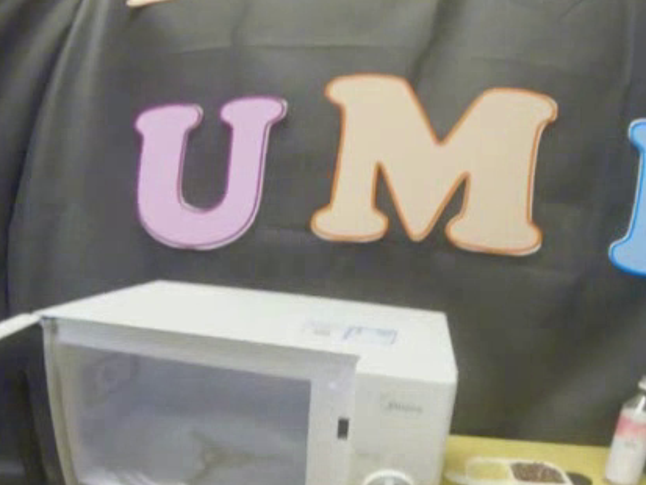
Is the spot at (327, 150) nearer to the camera than the spot at (333, 402), or the other way round?
A. the spot at (333, 402)
B. the spot at (327, 150)
=> A. the spot at (333, 402)
Is the spot at (111, 75) nearer to the camera than the spot at (632, 321), or the other way round?
A. the spot at (111, 75)
B. the spot at (632, 321)
=> B. the spot at (632, 321)
For this image, is the spot at (502, 82) less than 52 cm away from the camera?
A. Yes
B. No
=> B. No
please estimate depth for the spot at (501, 138)
A. 76 cm
B. 26 cm
C. 15 cm
D. 44 cm
=> A. 76 cm
